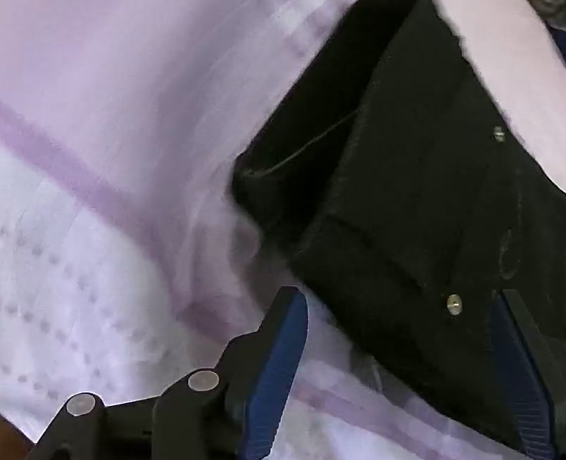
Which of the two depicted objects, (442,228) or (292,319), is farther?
(442,228)

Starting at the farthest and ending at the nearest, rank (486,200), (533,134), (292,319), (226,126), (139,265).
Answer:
1. (533,134)
2. (486,200)
3. (226,126)
4. (139,265)
5. (292,319)

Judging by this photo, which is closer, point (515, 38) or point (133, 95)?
point (133, 95)

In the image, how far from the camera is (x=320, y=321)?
0.550 feet

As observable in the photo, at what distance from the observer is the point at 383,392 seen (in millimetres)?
177

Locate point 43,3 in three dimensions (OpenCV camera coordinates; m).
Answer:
(-0.088, -0.072, 0.118)

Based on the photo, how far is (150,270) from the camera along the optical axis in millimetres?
128

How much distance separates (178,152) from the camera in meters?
0.140

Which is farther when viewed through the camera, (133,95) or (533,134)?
(533,134)

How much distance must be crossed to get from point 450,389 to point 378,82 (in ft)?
0.454

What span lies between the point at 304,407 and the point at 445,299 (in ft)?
0.257

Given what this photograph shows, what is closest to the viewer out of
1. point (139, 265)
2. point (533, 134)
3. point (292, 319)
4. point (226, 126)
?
point (292, 319)

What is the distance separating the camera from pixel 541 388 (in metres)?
0.067

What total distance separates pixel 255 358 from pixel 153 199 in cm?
6.6

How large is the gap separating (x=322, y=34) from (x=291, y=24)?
0.020 meters

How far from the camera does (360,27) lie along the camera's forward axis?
200mm

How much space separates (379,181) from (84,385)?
4.71 inches

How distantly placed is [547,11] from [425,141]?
0.387m

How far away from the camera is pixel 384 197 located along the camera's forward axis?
0.500 feet

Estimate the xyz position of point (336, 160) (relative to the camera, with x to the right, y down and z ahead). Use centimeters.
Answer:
(2.0, -2.7, 16.4)

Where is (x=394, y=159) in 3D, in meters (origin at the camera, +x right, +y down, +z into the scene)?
(0.042, -0.027, 0.158)

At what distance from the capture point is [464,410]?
0.618ft

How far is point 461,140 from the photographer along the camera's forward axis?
0.648ft
